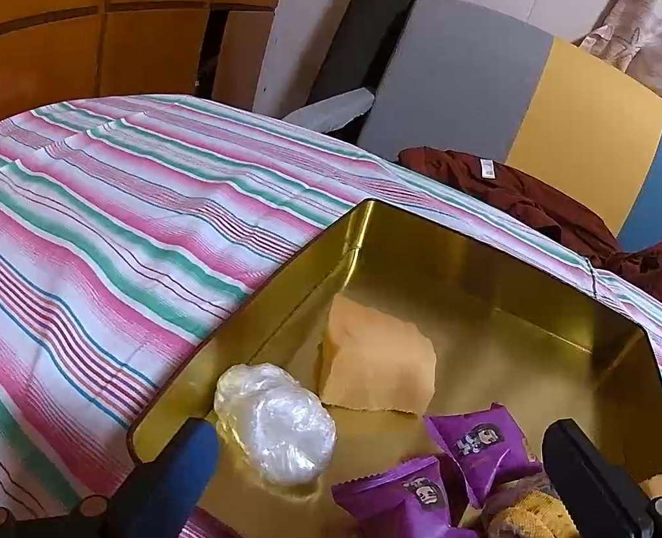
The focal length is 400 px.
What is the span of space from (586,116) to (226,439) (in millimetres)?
1059

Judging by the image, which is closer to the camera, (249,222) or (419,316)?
(419,316)

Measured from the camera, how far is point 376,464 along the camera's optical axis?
0.192 m

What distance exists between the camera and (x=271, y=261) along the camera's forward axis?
31.4 centimetres

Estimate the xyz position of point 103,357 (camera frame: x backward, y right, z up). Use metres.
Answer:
(-0.204, -0.135, -0.048)

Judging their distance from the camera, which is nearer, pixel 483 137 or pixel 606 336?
pixel 606 336

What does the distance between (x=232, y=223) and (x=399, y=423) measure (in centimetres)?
22.0

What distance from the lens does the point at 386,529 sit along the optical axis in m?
0.135

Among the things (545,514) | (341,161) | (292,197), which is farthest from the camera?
(341,161)

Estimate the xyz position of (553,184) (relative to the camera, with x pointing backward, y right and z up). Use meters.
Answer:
(-0.899, 0.562, 0.230)

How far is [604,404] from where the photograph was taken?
10.21 inches

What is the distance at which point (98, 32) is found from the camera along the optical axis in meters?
0.599

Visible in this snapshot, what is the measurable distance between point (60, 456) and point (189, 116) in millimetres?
513

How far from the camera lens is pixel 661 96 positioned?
0.781 metres

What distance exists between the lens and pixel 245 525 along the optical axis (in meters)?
0.153

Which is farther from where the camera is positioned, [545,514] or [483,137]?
[483,137]

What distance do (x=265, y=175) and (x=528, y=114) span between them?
0.769 metres

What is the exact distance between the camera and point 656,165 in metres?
0.782

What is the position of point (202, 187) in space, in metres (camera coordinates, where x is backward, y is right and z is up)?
(-0.385, -0.130, 0.083)

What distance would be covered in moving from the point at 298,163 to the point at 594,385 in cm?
39.8

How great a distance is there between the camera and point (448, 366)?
0.261m

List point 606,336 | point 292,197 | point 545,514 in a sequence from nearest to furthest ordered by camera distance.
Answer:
point 545,514, point 606,336, point 292,197

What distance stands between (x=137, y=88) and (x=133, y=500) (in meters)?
0.973
